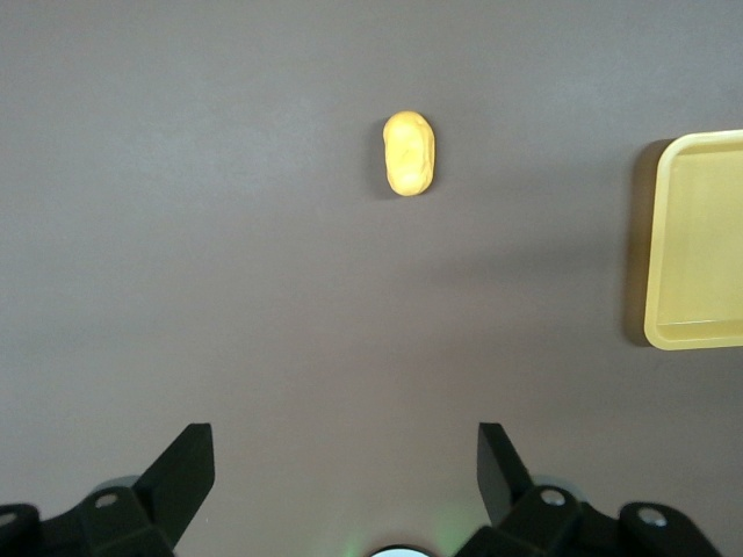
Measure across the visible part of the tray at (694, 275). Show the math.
Physical size ≈ 25.9 cm
Opposite edges: (693, 134), (693, 347)
Size in pixels = 347 - 134 = 213 px
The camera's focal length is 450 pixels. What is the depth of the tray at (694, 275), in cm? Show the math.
Distance = focal length · physical size / size in pixels = 450 · 25.9 / 213 = 54.7 cm
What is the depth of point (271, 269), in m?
0.573
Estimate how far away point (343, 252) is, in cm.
56.4
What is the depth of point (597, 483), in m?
0.634
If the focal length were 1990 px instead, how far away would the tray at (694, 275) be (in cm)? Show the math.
Distance = focal length · physical size / size in pixels = 1990 · 25.9 / 213 = 242.0 cm
